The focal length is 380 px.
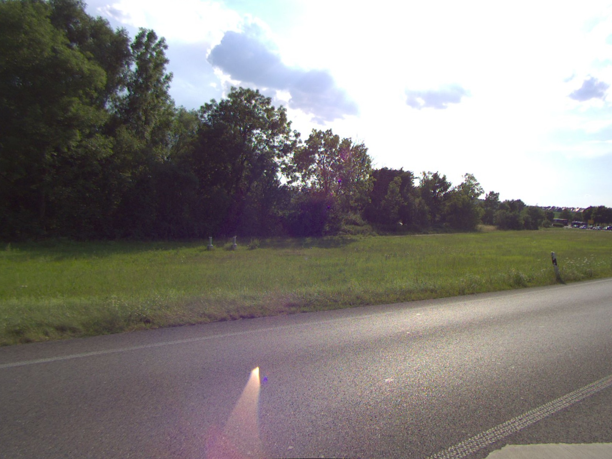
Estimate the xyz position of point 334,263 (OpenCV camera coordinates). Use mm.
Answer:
(1467, 1646, 19103)

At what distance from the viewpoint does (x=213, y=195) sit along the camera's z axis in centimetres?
3564

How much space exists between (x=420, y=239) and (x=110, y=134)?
3330cm

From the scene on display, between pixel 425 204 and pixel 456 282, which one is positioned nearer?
pixel 456 282

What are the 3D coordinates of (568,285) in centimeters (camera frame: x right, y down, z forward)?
(790, 161, 1108)

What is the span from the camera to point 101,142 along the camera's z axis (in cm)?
2910

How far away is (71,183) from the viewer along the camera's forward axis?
33.0 meters

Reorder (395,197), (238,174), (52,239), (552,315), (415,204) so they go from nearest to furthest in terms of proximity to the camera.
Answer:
(552,315) < (52,239) < (238,174) < (395,197) < (415,204)

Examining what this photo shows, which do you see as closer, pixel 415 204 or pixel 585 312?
pixel 585 312

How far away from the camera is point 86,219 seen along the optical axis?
98.1 feet

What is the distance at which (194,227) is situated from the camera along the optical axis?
33977 mm

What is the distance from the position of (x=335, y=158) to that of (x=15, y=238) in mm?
31502

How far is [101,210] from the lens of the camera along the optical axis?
3065 cm

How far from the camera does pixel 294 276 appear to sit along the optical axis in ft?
45.6

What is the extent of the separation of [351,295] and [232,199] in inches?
1218

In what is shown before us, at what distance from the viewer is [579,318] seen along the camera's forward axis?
21.3ft

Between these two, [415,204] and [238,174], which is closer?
[238,174]

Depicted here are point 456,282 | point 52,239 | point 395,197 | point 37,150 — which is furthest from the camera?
point 395,197

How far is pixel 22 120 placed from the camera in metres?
24.7

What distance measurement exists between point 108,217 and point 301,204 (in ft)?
72.5

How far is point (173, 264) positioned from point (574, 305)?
14808 mm

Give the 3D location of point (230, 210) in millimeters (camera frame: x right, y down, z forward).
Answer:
(-7522, -1778, 37683)

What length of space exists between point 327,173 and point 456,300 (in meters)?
37.6
